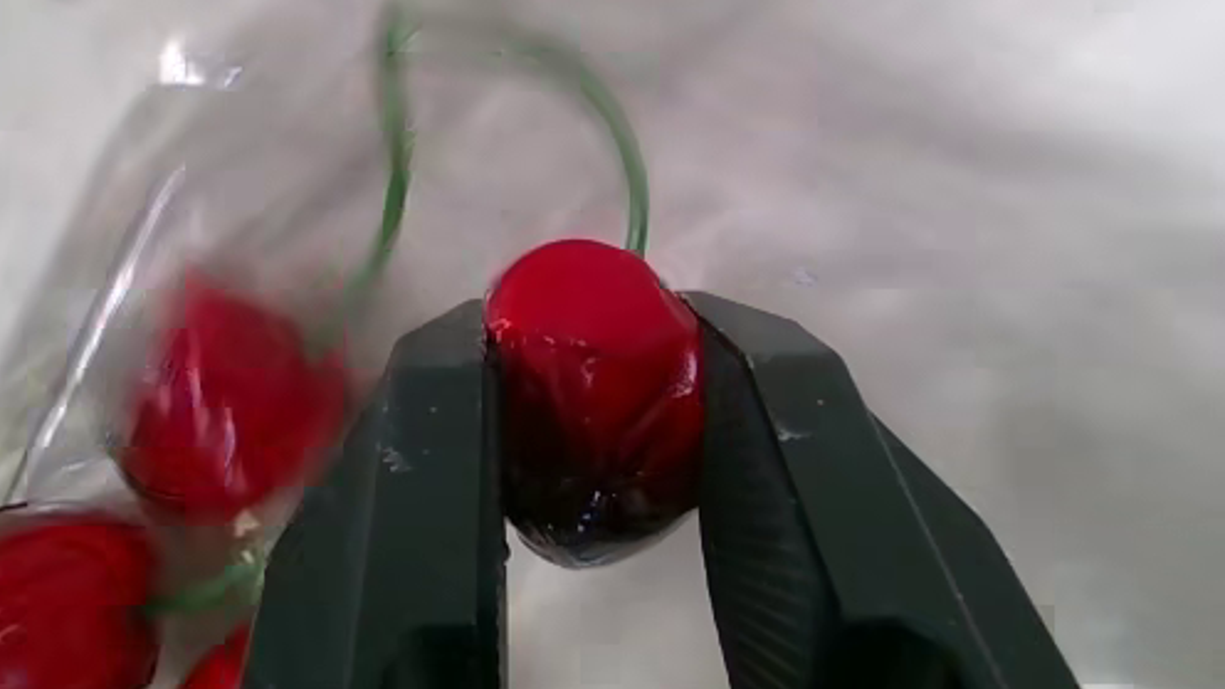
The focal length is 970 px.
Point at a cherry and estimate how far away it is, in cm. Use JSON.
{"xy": [591, 411], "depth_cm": 8.2}
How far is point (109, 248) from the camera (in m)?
0.138
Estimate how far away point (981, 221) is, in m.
0.121
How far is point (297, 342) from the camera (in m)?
0.130
